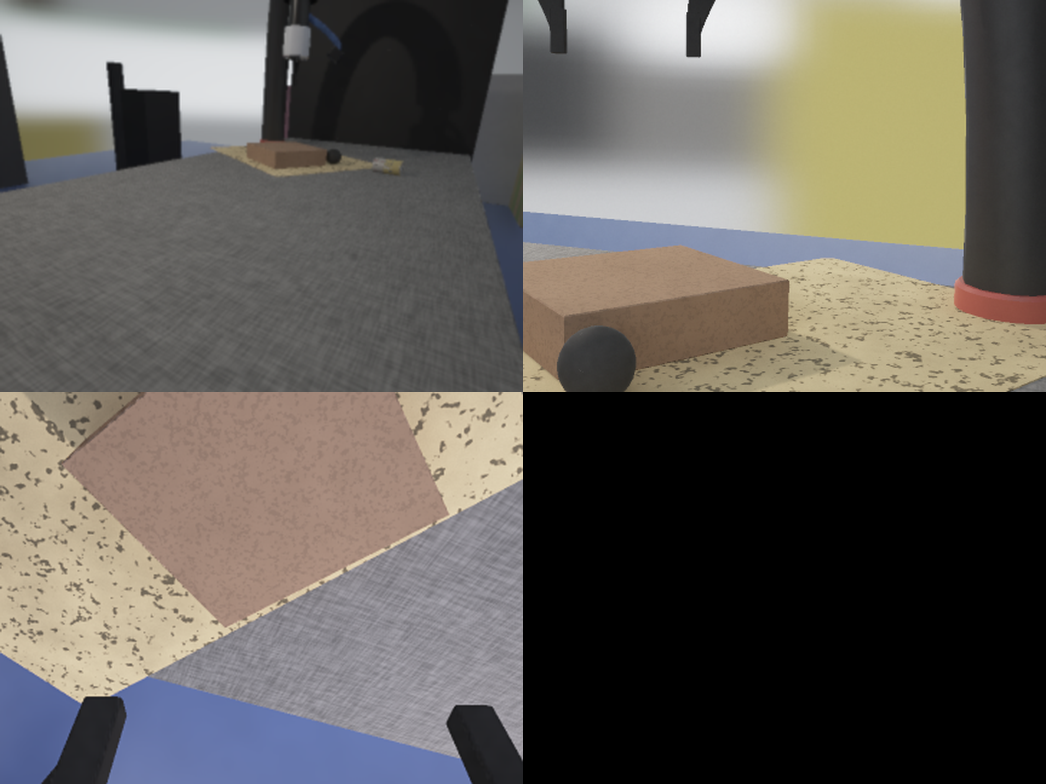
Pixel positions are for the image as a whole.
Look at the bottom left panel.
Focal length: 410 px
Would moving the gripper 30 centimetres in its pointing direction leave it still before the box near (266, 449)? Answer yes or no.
no
